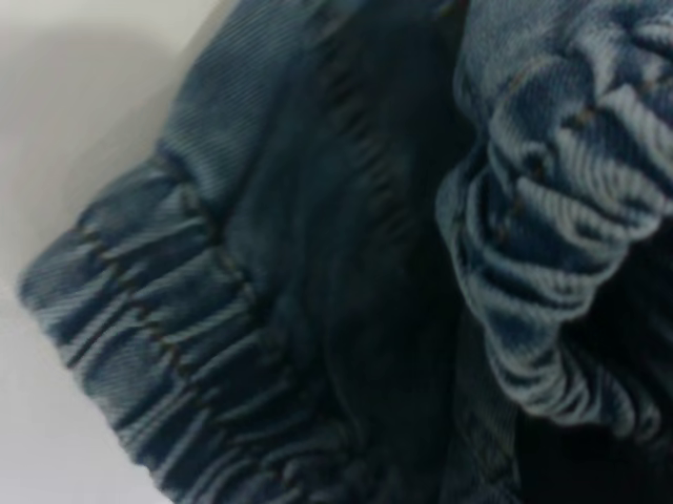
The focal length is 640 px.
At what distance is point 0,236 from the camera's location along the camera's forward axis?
0.551 ft

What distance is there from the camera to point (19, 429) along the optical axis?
178 mm
